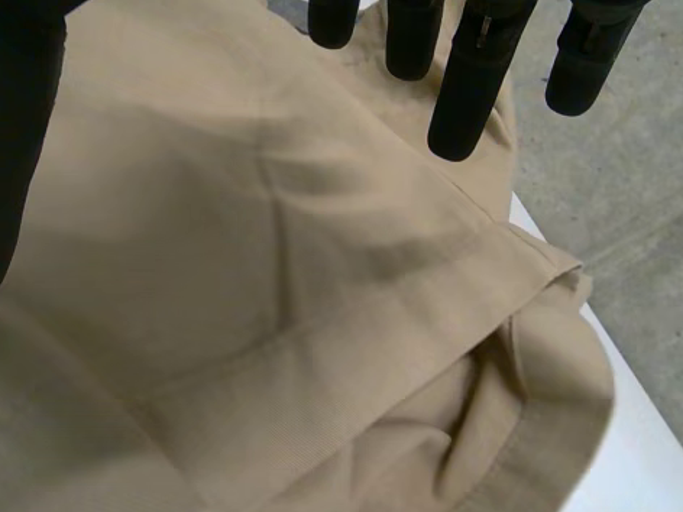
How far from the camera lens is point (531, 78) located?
699 millimetres

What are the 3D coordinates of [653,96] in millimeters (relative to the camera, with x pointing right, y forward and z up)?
(323, 615, 166)

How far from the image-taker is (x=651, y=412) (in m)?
0.55

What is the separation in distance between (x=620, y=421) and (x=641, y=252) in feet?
0.72

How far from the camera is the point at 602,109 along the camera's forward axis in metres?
0.64

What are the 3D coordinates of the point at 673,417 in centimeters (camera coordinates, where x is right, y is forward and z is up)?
(32.6, 57.0, -15.9)

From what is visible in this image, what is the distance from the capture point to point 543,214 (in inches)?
26.45

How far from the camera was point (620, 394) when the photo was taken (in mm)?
509

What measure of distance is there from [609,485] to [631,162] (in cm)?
38.2

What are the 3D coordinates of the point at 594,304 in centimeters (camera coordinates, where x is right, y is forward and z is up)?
(27.1, 62.7, -5.3)

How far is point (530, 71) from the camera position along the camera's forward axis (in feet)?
2.30

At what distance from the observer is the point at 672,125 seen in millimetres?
601

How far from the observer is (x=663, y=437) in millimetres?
530

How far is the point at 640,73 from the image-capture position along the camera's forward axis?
625 millimetres
